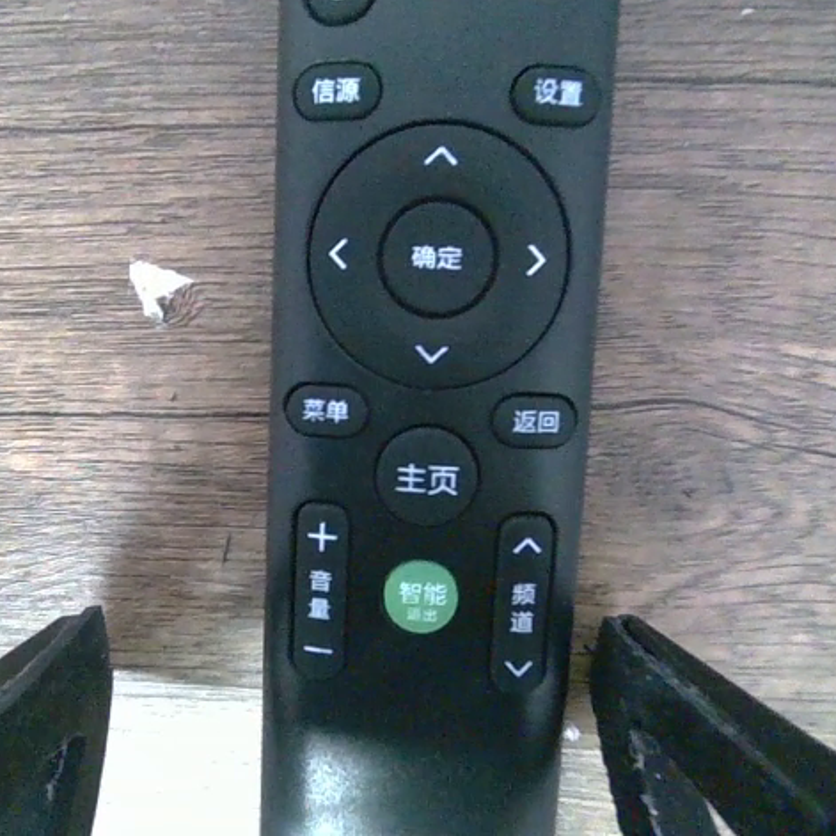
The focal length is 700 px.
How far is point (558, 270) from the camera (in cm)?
7.7
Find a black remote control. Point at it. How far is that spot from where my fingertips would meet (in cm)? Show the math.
Where the fingertips would meet: at (370, 660), depth ≈ 9.5 cm
Black remote control: at (446, 107), depth ≈ 7.6 cm
Ahead = object depth - fingertip depth = 7.6 - 9.5 = -1.9 cm
Right of the fingertips ≈ 0.8 cm
Down from the fingertips ≈ -6.8 cm
Straight-line distance = √(ahead² + right² + down²) = √((-1.9)² + 0.8² + (-6.8)²) = 7.1 cm
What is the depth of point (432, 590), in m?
0.08
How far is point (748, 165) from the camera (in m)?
0.09
